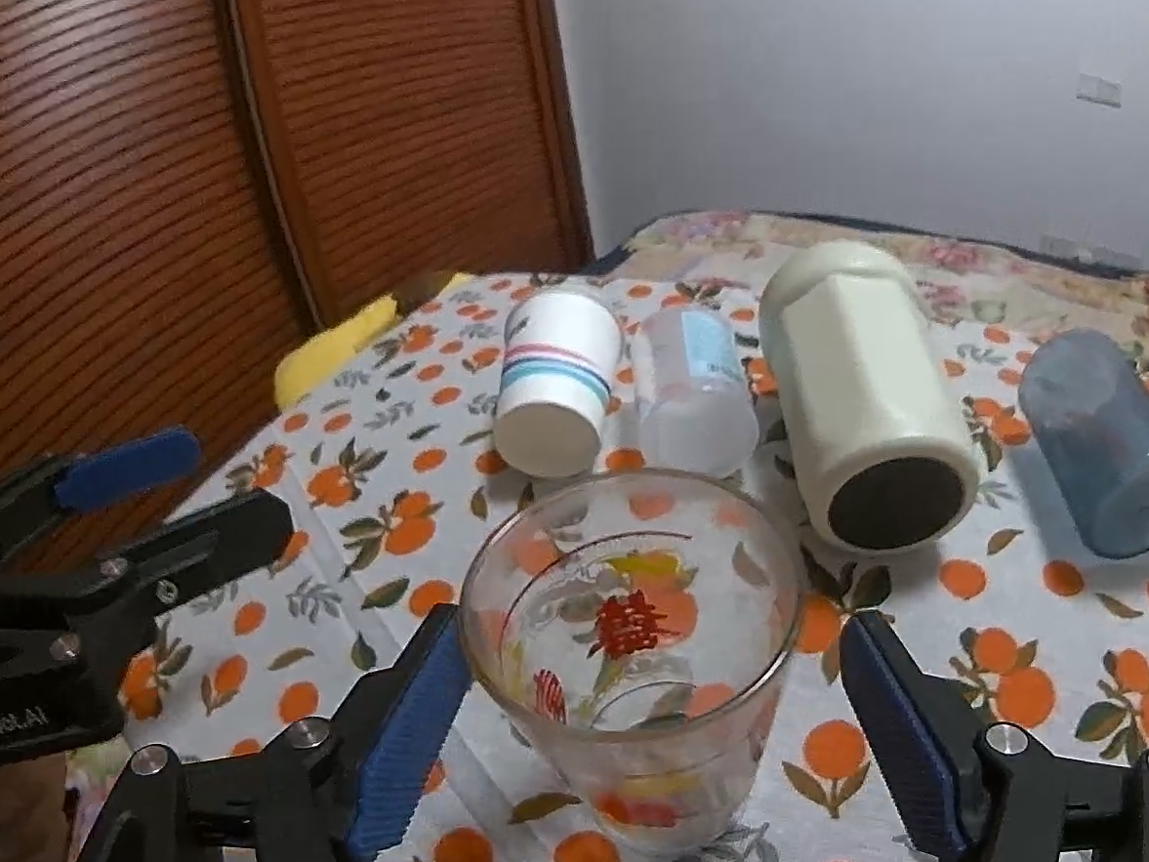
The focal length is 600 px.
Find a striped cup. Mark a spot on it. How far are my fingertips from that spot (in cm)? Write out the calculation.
Where the fingertips would meet: pixel (662, 620), depth ≈ 12.9 cm
Striped cup: pixel (556, 385), depth ≈ 27.1 cm
Forward = object depth − fingertip depth = 27.1 − 12.9 = 14.2 cm
Right of the fingertips ≈ -4.7 cm
Down from the fingertips ≈ -6.8 cm
Straight-line distance = √(forward² + right² + down²) = √(14.2² + (-4.7)² + (-6.8)²) = 16.4 cm
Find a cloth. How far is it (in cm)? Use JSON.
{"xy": [1113, 687], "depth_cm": 16.7}
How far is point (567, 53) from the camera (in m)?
1.970
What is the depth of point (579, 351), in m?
0.289
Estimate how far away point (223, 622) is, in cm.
23.5
